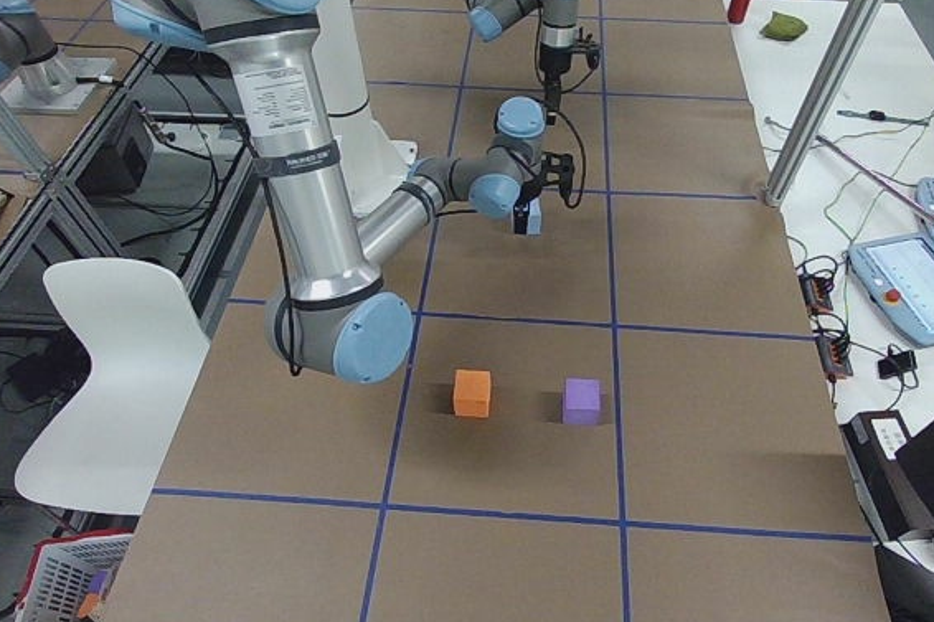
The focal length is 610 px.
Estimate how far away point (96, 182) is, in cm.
244.4
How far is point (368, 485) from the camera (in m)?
1.04
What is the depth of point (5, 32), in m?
1.50
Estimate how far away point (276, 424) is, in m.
1.10
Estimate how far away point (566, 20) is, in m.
1.30
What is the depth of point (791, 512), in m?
1.01
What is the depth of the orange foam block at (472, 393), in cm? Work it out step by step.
True size ~ 8.5 cm
Edges: (472, 370), (472, 416)
Size in pixels = 416 - 370 = 46 px
Depth = focal length * true size / size in pixels = 610 * 8.5 / 46 = 112.7 cm
